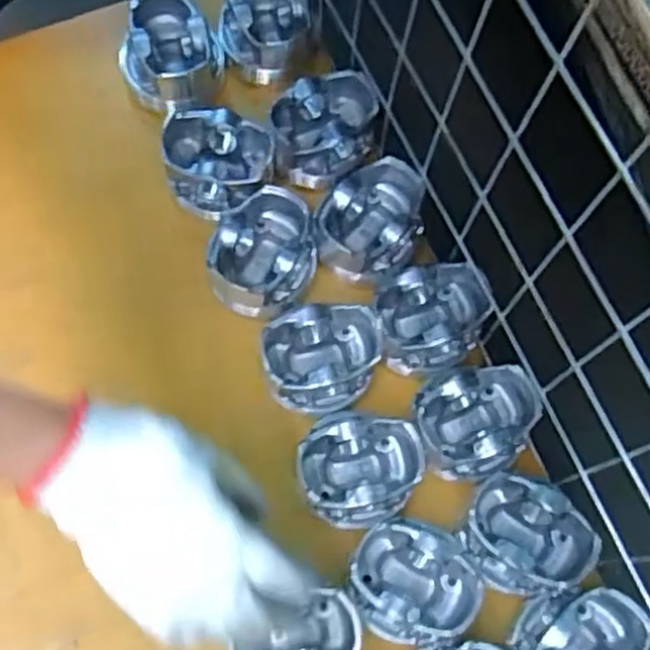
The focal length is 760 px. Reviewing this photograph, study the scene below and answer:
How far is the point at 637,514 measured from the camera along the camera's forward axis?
1.494 ft

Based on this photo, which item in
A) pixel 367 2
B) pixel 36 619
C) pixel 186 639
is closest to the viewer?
pixel 186 639

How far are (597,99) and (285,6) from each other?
35.3cm

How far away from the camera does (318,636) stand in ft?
1.557

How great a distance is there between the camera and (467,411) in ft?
1.786

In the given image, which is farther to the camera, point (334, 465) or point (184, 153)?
point (184, 153)

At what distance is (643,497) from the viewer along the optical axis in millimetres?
431

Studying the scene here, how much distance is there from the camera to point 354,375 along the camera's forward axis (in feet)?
1.727

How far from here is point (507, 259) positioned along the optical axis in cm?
48.6

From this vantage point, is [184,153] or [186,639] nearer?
[186,639]

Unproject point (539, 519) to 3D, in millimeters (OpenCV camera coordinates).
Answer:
(139, 128, 501)

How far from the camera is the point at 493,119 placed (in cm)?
44.3

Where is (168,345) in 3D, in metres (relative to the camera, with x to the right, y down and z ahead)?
(-0.119, 0.016, 0.572)

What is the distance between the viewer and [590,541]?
49.2cm

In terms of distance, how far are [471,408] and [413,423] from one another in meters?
0.061

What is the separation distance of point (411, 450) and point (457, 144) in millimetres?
195

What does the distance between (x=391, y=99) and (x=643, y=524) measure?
328mm

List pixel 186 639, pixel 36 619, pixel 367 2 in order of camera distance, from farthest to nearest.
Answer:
pixel 367 2
pixel 36 619
pixel 186 639

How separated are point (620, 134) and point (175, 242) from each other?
13.96 inches

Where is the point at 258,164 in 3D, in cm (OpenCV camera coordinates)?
(-5.1, -12.1, 59.5)

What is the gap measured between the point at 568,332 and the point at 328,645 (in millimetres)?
241

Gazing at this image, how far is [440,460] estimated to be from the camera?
1.640 feet

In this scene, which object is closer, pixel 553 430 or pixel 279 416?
pixel 553 430
